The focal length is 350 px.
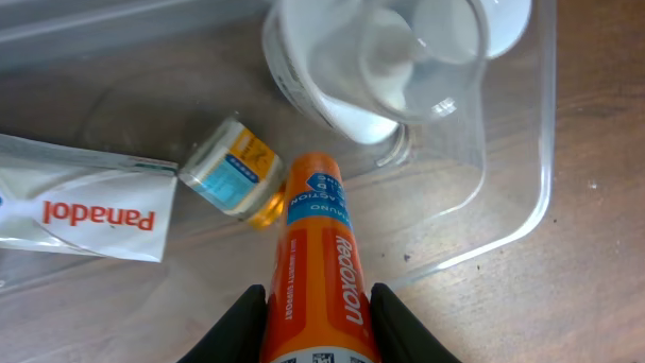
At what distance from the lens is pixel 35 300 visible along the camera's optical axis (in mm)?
209

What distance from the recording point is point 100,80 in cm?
18.2

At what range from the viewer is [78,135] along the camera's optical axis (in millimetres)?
187

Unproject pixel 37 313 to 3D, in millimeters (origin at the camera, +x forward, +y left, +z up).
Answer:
(212, 177, -82)

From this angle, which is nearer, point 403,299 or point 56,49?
point 56,49

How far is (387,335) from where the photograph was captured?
72mm

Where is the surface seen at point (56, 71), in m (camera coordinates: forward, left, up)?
(0.176, 0.137, 0.057)

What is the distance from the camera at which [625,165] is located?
0.974 feet

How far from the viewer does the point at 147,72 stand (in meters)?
0.186

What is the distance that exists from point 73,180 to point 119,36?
0.257 feet

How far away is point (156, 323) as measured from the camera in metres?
0.234

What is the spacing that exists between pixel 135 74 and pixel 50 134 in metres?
0.056

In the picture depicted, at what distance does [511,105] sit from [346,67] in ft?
0.689

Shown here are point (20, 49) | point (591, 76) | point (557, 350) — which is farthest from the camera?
point (557, 350)

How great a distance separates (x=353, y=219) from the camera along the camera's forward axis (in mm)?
246

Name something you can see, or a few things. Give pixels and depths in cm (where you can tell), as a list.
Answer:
- white Panadol box (77,210): 16.5 cm
- white bottle (369,62)
- orange Redoxon tube (316,253): 9.6 cm

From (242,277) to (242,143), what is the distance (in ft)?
0.357

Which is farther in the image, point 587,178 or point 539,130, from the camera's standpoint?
point 587,178
